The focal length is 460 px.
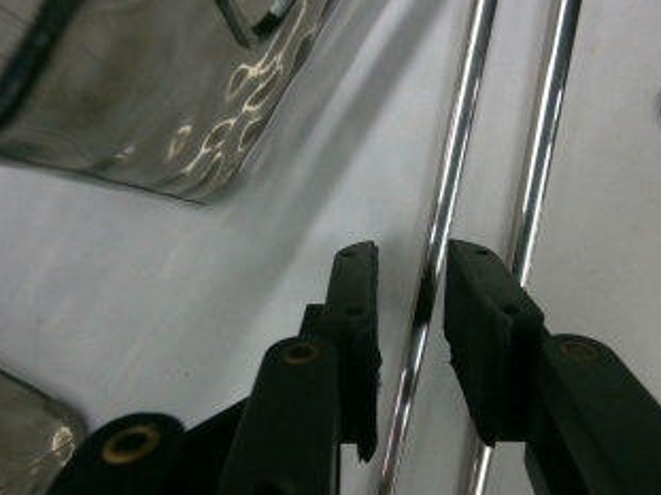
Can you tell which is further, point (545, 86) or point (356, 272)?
point (545, 86)

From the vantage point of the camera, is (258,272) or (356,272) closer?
(356,272)

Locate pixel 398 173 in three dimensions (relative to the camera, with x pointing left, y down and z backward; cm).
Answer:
(-1.8, -1.9, -11.9)

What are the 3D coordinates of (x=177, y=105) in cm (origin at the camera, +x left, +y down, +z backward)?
(2.3, -2.2, -7.3)

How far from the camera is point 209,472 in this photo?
6.3cm

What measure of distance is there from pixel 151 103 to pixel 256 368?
76 millimetres

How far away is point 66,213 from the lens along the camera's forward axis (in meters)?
0.12

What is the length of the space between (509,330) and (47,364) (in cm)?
11.5

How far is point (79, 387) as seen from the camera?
0.407ft

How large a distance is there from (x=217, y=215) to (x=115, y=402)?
55 millimetres

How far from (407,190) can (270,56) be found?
0.05 m

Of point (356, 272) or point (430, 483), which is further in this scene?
point (430, 483)

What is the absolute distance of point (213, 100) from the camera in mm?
84

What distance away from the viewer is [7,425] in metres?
0.12

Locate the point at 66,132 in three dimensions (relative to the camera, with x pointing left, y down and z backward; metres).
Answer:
(0.029, -0.013, -0.054)

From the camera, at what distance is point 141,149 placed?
7.2 centimetres

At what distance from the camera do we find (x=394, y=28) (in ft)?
0.39

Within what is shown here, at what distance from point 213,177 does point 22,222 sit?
5.6 centimetres

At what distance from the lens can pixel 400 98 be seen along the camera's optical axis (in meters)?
0.12

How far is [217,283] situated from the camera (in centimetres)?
12.2
